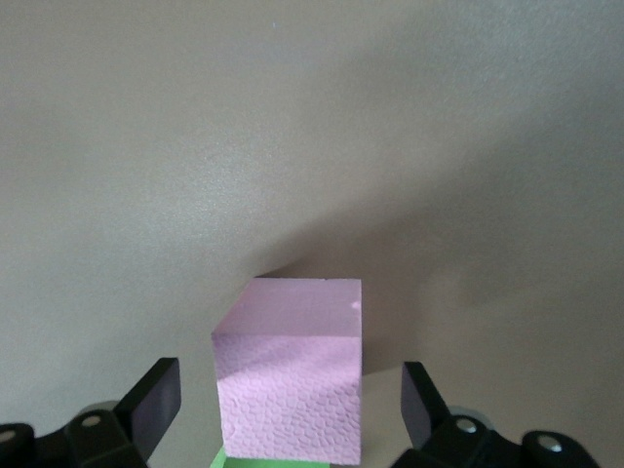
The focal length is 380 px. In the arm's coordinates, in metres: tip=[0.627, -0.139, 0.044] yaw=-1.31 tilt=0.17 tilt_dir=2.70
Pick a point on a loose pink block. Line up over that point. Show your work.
Loose pink block: at (289, 379)
Where the gripper would land: (291, 380)
Gap right in the image ~ 0.001 m
Gap up in the image ~ 0.009 m
Image right, in the arm's axes = (cos(yaw), sin(yaw)) = (cos(-1.31), sin(-1.31)) = (0.258, -0.966)
Image up, in the arm's axes = (-sin(yaw), cos(yaw)) = (0.966, 0.258)
Move = gap right * image right + gap up * image up = 0.001 * (0.258, -0.966) + 0.009 * (0.966, 0.258) = (0.009, 0.001) m
Target = tip + move = (0.627, -0.139) + (0.009, 0.001) = (0.636, -0.138) m
Distance to move = sqrt(0.009**2 + 0.001**2) = 0.009 m
Lined up before the move (within 0.02 m)? 0.009 < 0.02, so yes
